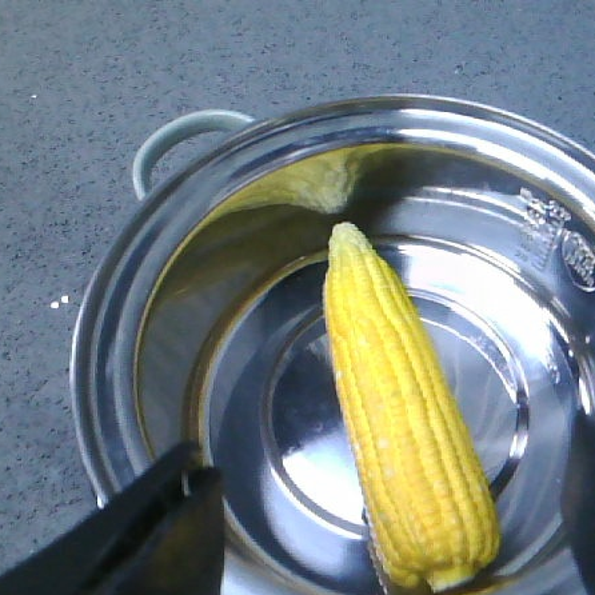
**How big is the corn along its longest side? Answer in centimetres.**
16.3 cm.

